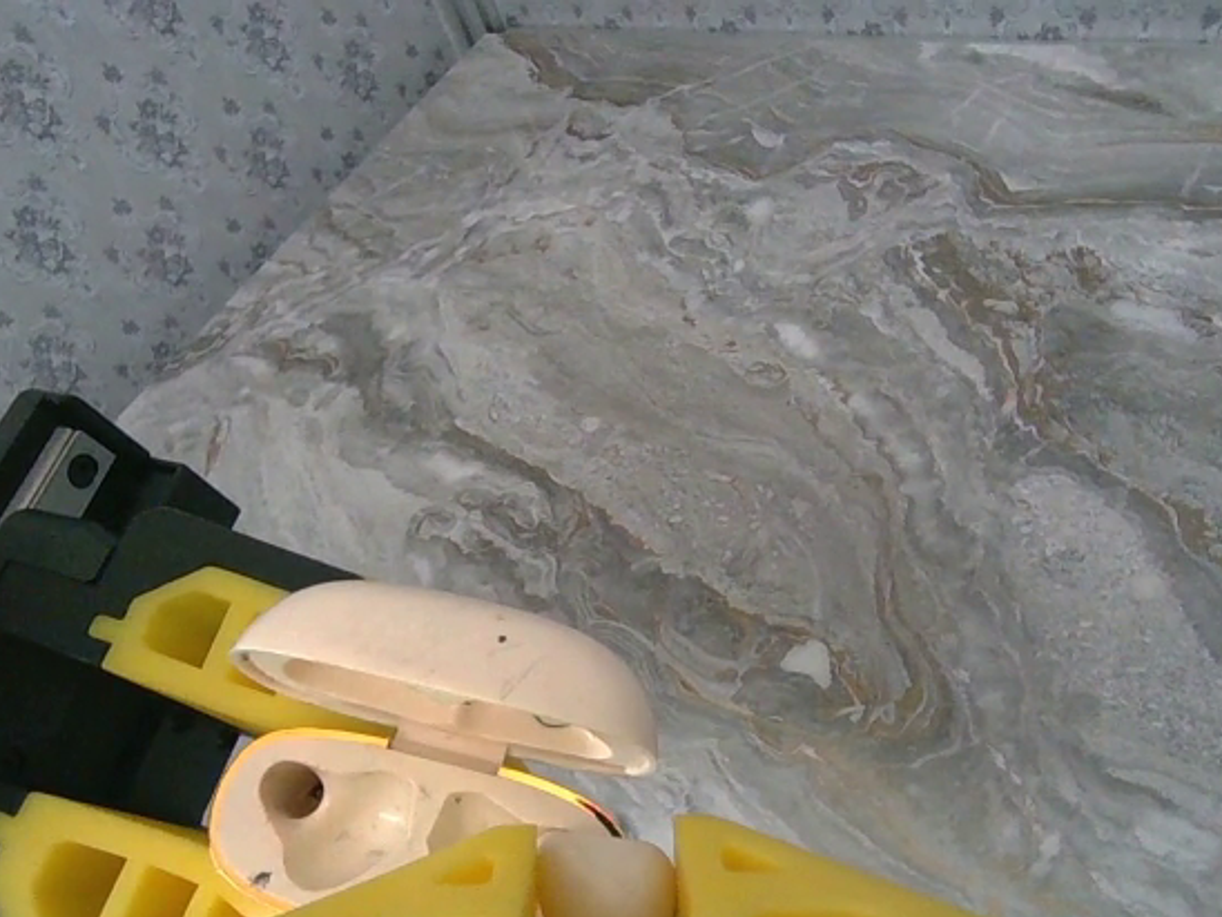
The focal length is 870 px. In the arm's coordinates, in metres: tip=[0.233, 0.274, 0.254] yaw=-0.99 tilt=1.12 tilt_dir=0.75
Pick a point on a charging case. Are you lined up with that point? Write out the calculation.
Charging case: pixel (485, 686)
Where the gripper would land if it went straight down: (608, 866)
Offset right in the image ~ -0.010 m
Offset up in the image ~ 0.017 m
Image right, in the arm's axes = (cos(yaw), sin(yaw)) = (cos(-0.99), sin(-0.99)) = (0.549, -0.836)
Image up, in the arm's axes = (-sin(yaw), cos(yaw)) = (0.836, 0.549)
Move = offset right * image right + offset up * image up = -0.010 * (0.549, -0.836) + 0.017 * (0.836, 0.549) = (0.009, 0.018) m
New position = tip + move = (0.233, 0.274) + (0.009, 0.018) = (0.242, 0.292) m
Distance to move = sqrt(0.009**2 + 0.018**2) = 0.02012 m
Lined up (within 0.02 m)? 0.02012 >= 0.02, so no
